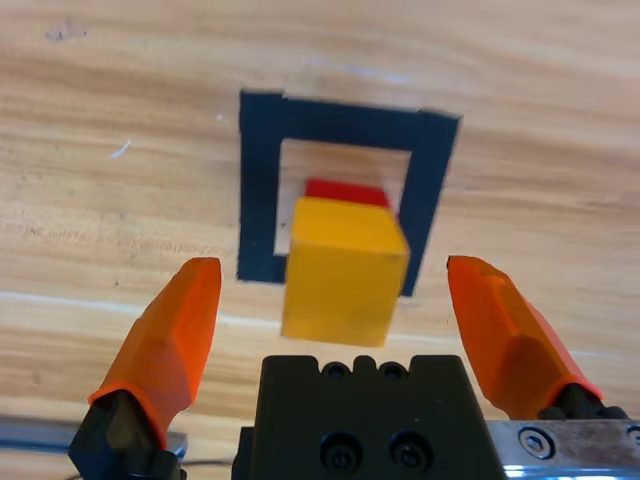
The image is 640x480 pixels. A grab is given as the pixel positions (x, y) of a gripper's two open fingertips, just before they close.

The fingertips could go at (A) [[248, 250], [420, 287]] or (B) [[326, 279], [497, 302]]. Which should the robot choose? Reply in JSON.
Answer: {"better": "A", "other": "finger_hits_object"}

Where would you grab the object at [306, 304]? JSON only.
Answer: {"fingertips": [[264, 247], [413, 264]]}

